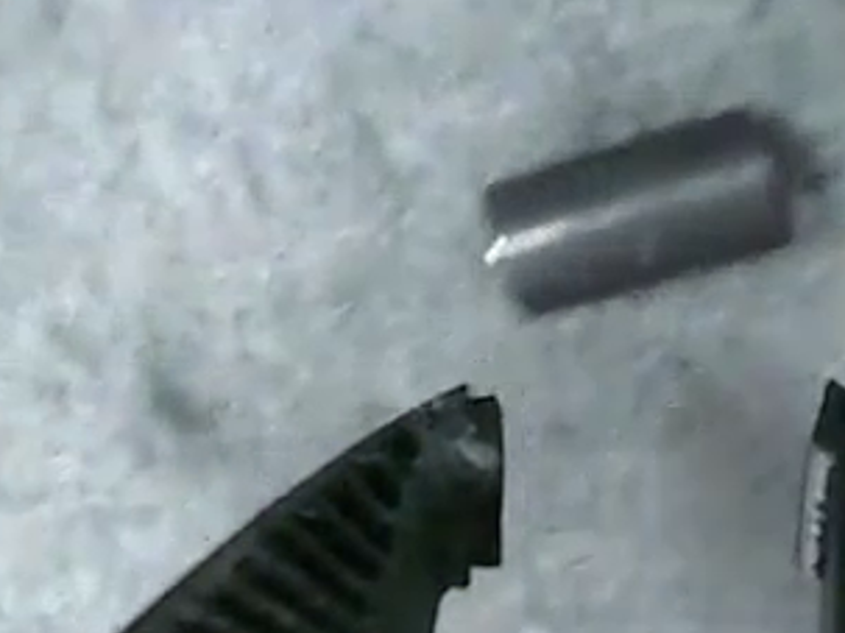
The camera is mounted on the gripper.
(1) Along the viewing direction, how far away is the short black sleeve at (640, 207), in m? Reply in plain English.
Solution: The short black sleeve at (640, 207) lies at roughly 0.156 metres from the camera.
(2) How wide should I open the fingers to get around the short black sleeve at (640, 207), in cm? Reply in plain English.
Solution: Side to side, the width of the short black sleeve at (640, 207) is about 1.9 centimetres.
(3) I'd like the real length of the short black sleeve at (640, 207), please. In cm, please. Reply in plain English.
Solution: A ruler laid along the short black sleeve at (640, 207) would read about 4.4 centimetres.
